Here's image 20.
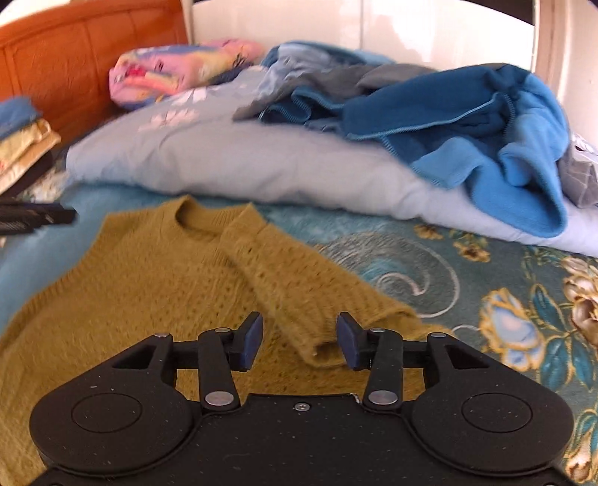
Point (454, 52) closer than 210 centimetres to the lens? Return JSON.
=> {"estimate": true}
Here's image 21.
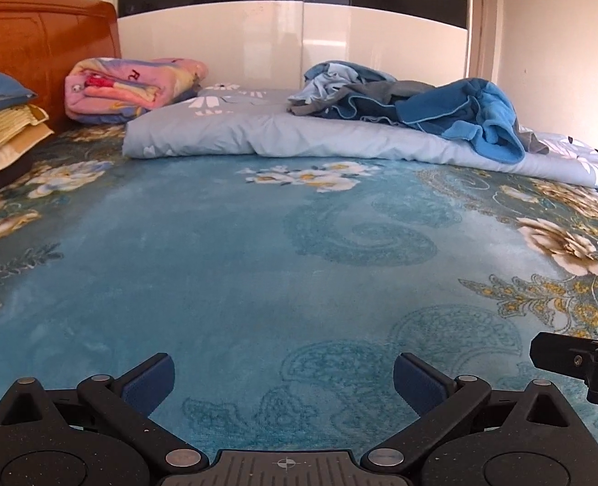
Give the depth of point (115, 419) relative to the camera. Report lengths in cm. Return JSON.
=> {"estimate_cm": 6.5}
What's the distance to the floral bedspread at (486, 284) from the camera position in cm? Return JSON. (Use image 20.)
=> {"estimate_cm": 22.2}
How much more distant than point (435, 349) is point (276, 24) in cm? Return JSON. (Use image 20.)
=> {"estimate_cm": 114.6}
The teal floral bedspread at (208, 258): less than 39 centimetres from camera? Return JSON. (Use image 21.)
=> {"estimate": true}
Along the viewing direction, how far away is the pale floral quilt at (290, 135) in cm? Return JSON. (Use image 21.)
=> {"estimate_cm": 59.5}
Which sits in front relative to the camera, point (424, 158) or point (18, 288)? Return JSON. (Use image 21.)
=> {"estimate": "point (18, 288)"}
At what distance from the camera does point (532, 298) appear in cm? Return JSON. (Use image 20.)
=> {"estimate_cm": 20.2}
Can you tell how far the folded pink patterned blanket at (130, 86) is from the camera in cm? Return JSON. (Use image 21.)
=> {"estimate_cm": 99.2}
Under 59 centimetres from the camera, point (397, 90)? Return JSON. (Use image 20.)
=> {"estimate": true}
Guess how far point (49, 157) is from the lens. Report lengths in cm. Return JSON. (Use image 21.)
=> {"estimate_cm": 69.9}
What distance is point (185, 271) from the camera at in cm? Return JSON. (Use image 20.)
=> {"estimate_cm": 23.1}
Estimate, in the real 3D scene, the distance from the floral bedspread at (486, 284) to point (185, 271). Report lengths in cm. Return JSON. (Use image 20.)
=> {"estimate_cm": 27.8}
